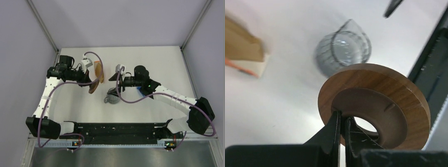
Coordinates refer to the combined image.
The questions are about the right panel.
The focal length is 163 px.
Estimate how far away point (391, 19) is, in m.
0.42
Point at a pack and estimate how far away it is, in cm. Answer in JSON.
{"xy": [235, 47], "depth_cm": 28.0}
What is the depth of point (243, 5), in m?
0.33
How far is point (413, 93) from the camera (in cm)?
11.2
